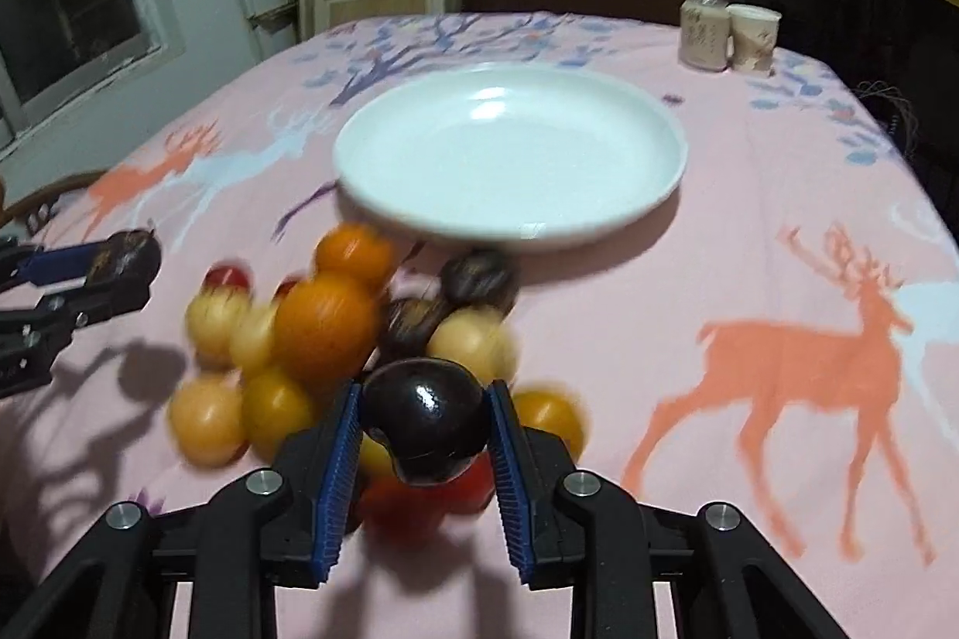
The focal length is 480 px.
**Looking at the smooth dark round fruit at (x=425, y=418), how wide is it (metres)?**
~0.028 m

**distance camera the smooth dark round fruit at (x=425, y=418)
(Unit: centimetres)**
~10.5 cm

